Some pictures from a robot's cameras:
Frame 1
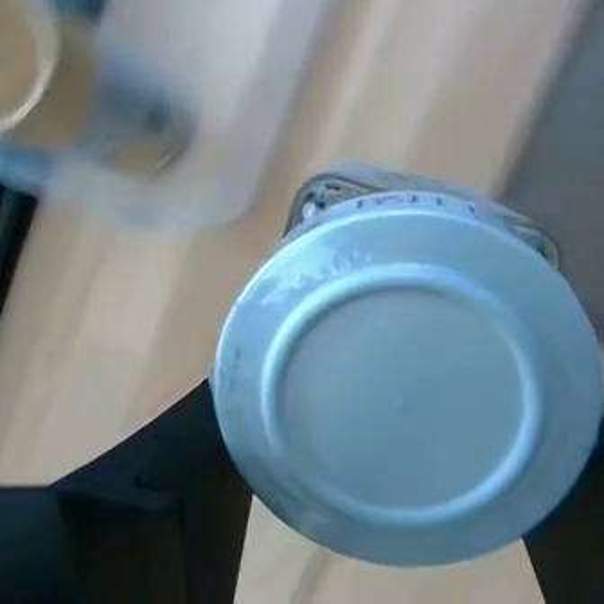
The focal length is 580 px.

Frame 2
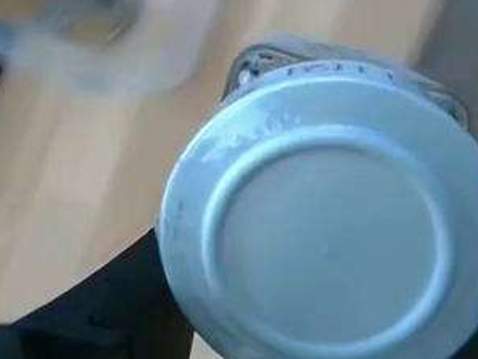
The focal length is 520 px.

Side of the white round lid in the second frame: right.
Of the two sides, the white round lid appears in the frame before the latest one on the right.
